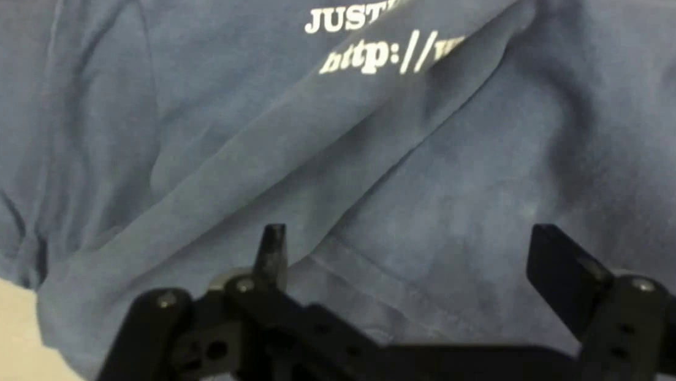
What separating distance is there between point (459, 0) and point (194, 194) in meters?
0.132

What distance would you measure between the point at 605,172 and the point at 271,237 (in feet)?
0.476

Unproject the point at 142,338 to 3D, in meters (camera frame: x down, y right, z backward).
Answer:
(0.031, -0.041, -0.094)

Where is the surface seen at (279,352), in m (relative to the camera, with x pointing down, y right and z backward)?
(0.034, -0.012, -0.094)

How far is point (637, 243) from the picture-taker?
0.196 meters

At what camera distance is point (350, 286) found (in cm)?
21.4

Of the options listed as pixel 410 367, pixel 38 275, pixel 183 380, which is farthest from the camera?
pixel 38 275

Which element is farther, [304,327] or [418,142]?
[418,142]

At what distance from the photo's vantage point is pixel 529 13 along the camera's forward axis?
0.190m

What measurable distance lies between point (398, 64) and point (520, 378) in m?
0.127

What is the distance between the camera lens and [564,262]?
0.454 feet

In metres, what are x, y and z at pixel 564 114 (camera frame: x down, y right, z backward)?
(-0.033, 0.097, -0.197)

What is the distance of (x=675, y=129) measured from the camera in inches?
7.45

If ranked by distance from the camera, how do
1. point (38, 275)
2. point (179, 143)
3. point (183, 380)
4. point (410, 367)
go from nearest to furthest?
point (410, 367) → point (183, 380) → point (179, 143) → point (38, 275)

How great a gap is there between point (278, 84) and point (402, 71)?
0.063 metres

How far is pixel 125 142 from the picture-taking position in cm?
23.2

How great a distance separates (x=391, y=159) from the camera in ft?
0.662

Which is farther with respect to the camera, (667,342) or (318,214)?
(318,214)

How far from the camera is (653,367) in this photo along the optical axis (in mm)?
85

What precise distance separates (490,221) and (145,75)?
18.1cm

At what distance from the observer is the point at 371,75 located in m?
0.181

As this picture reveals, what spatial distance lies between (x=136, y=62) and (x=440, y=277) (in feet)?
0.596

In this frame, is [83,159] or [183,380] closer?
[183,380]
